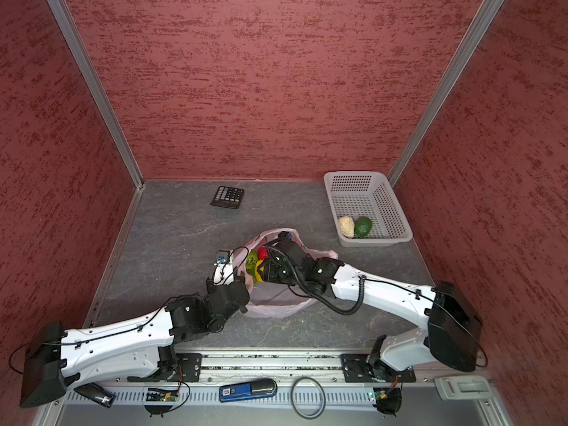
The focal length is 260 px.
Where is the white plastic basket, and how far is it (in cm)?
(370, 194), 118.1 cm
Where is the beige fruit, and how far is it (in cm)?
(347, 225), 101.2 cm
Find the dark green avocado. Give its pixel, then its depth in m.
(363, 226), 1.001 m
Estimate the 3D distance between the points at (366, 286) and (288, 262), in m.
0.17
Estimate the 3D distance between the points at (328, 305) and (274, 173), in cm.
78.3
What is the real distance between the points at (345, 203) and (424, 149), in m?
0.36
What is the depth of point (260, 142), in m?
1.10
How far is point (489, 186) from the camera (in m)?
0.76
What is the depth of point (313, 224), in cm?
109.7
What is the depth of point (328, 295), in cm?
59.2
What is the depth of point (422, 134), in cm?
105.1
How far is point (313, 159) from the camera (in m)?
1.18
